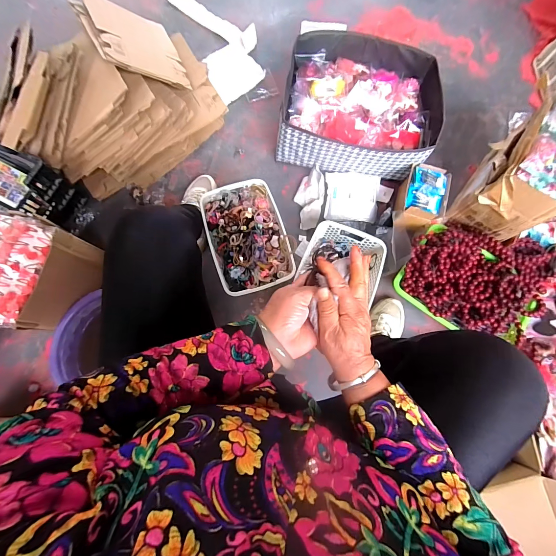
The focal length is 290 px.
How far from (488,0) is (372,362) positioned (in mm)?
1573

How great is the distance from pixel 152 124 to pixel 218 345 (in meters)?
0.74

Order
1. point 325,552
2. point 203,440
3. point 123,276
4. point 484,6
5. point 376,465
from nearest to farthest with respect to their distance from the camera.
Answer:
point 325,552
point 203,440
point 376,465
point 123,276
point 484,6

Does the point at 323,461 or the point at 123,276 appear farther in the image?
the point at 123,276

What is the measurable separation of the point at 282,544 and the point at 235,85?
1136 mm

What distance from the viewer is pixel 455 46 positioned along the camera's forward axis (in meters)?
1.06

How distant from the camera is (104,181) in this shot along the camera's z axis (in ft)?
2.77

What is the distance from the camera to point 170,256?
0.43 m

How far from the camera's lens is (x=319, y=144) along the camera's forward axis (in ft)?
2.45

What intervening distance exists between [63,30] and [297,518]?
5.155 feet

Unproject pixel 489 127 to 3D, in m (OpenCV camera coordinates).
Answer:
(0.705, -0.502, 0.982)

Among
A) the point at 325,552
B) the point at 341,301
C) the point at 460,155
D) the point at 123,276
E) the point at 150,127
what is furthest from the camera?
the point at 460,155

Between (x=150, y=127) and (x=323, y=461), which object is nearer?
(x=323, y=461)

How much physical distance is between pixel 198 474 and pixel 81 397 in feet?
0.47

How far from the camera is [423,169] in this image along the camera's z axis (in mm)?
798

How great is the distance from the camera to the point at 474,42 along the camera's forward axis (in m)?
1.07

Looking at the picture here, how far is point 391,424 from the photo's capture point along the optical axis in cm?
30.7

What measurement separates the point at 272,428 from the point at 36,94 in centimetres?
91.4

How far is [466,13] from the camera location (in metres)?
1.11

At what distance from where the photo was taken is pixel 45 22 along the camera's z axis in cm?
102.3

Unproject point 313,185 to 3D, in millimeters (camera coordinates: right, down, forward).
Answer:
(106, -281, 879)

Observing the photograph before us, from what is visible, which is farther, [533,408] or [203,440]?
[533,408]

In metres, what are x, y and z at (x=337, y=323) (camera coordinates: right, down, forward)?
(0.067, 0.051, 0.330)
